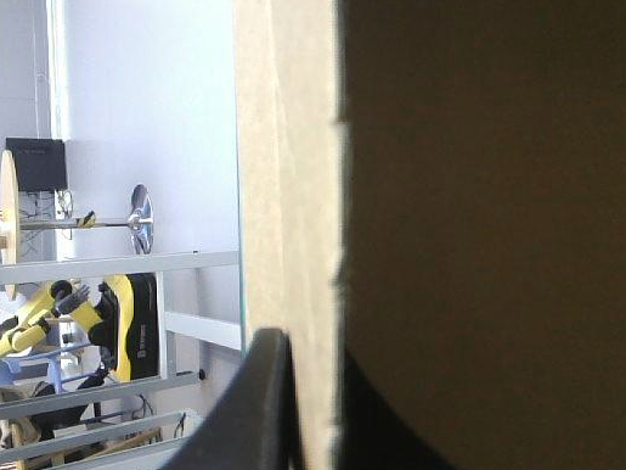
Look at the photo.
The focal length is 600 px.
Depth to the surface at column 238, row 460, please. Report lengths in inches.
2.9 in
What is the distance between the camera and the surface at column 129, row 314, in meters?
2.028 m
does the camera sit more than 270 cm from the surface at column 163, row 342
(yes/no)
no
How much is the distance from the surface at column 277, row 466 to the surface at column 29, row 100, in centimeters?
403.0 cm
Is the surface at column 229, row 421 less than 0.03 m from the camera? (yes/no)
no
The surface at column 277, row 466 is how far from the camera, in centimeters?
7.4 cm
